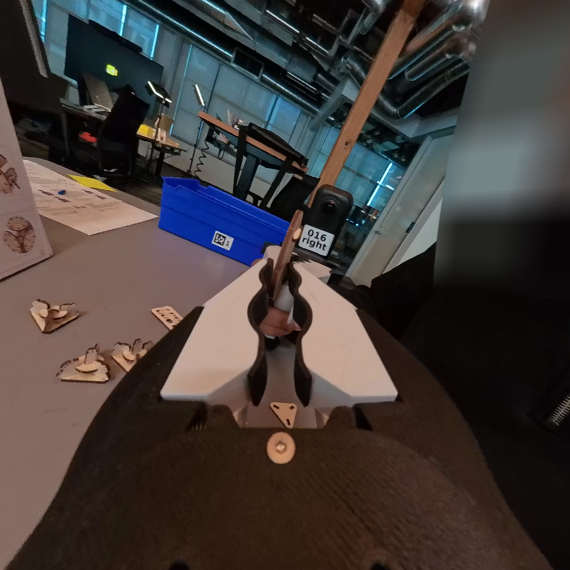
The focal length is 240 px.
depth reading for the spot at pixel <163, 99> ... 3.02 meters.
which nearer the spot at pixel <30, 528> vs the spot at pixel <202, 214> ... The spot at pixel <30, 528>.
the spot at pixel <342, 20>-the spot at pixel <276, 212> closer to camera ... The spot at pixel <276, 212>.
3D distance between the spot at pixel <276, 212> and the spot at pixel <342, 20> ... 2.97 meters.
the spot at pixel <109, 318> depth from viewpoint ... 0.24 meters.
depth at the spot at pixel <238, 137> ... 1.51 meters.
